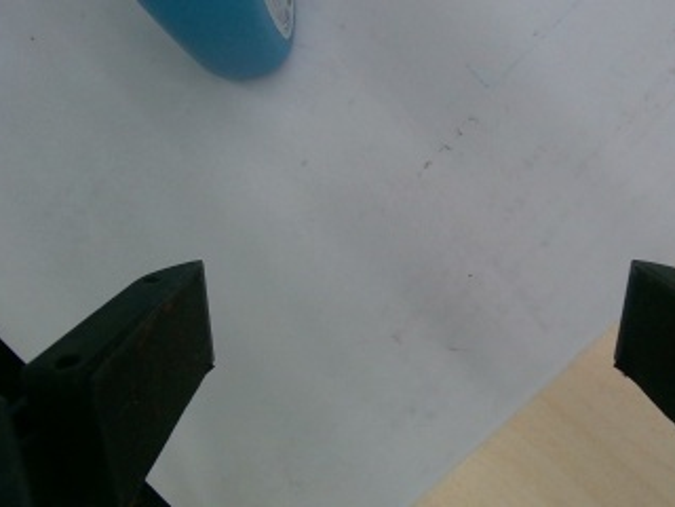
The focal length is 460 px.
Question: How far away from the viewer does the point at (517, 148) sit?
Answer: 8.2 inches.

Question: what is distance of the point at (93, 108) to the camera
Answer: 8.8 inches.

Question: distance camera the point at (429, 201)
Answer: 8.4 inches.

